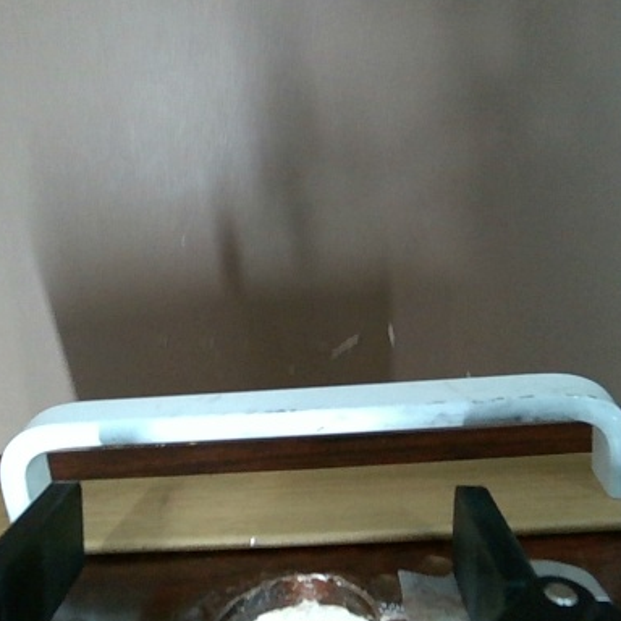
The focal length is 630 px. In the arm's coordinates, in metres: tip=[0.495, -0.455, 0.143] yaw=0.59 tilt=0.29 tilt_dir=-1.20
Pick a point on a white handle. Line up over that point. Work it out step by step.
White handle: pixel (319, 414)
Going straight down, the gripper lands at: (305, 281)
Error right in the image ≈ 0.013 m
Error up in the image ≈ 0.025 m (measured parallel to the ground, though from here the point appears below the landing spot)
Image right, in the arm's axes = (cos(yaw), sin(yaw)) = (cos(0.59), sin(0.59)) = (0.831, 0.556)
Image up, in the arm's axes = (-sin(yaw), cos(yaw)) = (-0.556, 0.831)
Move = error right * image right + error up * image up = 0.013 * (0.831, 0.556) + 0.025 * (-0.556, 0.831) = (-0.003, 0.028) m
Goal = tip + move = (0.495, -0.455) + (-0.003, 0.028) = (0.492, -0.427) m
Distance to move = sqrt((-0.003)^2 + 0.028^2) = 0.028 m
Lined up before the move (within 0.02 m)? 0.028 >= 0.02, so no
